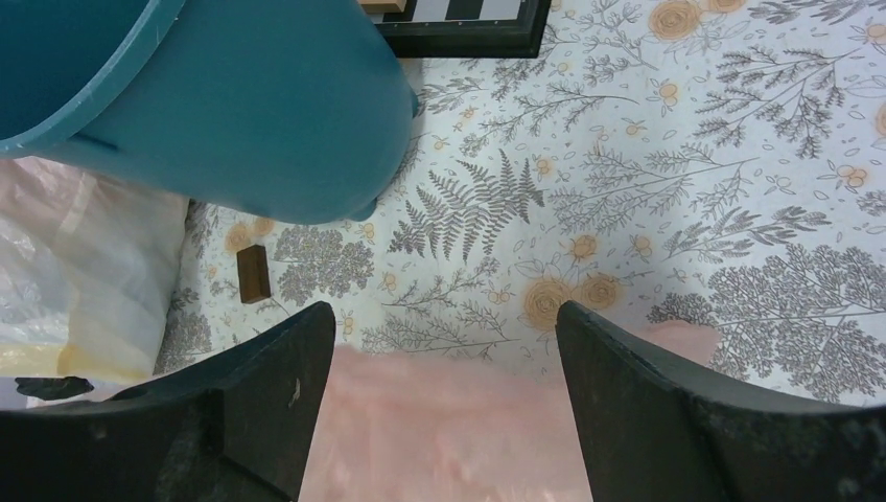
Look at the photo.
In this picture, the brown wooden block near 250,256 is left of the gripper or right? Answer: Left
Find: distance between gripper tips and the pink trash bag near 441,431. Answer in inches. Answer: Approximately 9.9 inches
